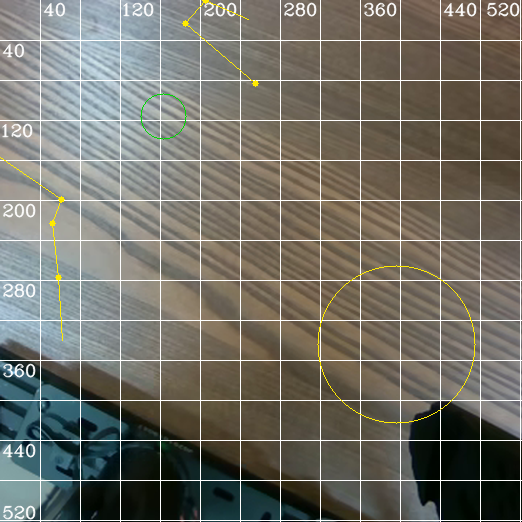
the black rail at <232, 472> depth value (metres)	0.335
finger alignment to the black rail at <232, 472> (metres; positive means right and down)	(0.022, 0.209)
